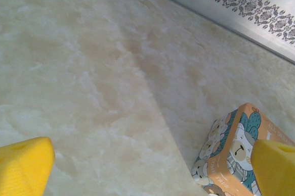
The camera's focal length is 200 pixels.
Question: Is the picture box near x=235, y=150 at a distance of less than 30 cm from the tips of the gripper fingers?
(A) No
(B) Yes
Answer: (B)

